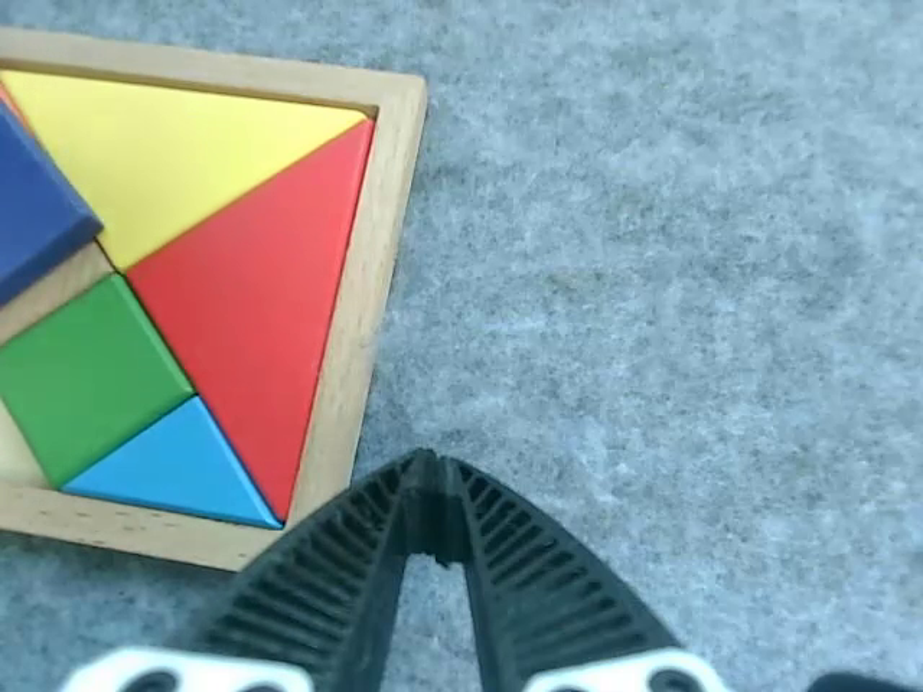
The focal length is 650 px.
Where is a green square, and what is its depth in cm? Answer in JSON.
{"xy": [87, 375], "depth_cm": 14.0}
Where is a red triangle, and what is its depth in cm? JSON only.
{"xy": [261, 319], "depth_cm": 14.3}
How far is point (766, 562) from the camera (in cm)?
13.6
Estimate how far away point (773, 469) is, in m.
0.14
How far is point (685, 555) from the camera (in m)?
0.14
